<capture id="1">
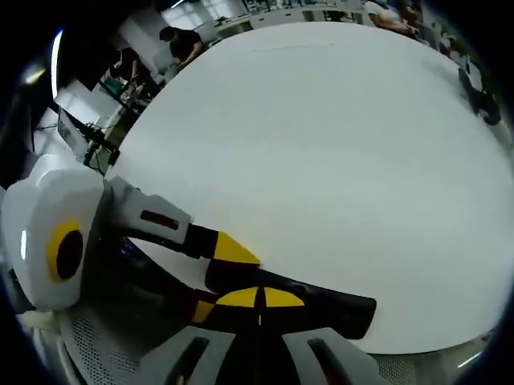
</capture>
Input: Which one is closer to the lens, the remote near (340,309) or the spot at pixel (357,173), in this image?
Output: The remote near (340,309).
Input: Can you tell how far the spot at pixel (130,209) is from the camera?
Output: 3.5 in.
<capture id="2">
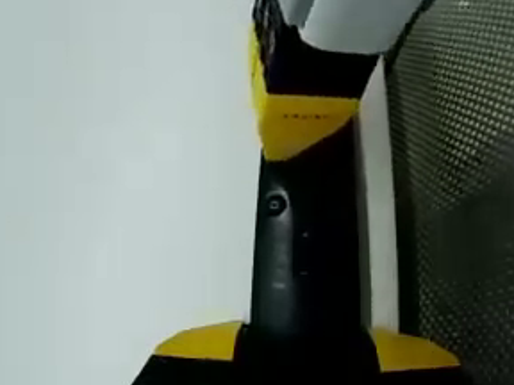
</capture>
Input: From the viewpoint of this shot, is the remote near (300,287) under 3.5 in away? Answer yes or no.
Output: No.
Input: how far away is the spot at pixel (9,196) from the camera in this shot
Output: 6.4 in.
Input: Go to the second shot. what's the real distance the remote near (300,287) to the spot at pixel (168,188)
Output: 2.8 in.
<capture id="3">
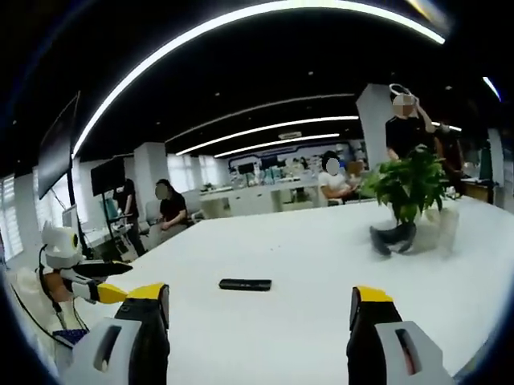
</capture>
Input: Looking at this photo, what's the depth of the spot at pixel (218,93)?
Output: 92.3 in.
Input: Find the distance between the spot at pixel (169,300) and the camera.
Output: 15.1 in.
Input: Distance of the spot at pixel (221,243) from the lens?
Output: 31.3 in.
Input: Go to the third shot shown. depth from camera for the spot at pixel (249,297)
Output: 15.1 in.
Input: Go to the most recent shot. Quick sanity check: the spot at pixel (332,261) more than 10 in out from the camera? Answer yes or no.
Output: Yes.
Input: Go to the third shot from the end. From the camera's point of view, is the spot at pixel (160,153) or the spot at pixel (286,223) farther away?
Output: The spot at pixel (160,153).
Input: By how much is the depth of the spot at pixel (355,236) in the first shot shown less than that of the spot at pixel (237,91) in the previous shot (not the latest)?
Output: 1.9 in.
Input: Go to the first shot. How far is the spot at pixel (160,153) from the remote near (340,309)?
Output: 14.5 in.
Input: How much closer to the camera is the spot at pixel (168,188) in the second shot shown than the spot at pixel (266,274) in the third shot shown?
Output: 12.7 in.
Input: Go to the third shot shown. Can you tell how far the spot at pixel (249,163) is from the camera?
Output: 166.9 in.
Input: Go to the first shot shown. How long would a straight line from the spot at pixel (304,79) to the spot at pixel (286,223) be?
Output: 10.0 in.
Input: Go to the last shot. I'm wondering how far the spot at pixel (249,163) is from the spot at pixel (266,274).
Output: 157.1 in.
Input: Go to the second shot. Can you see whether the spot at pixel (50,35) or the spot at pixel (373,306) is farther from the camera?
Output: The spot at pixel (50,35).
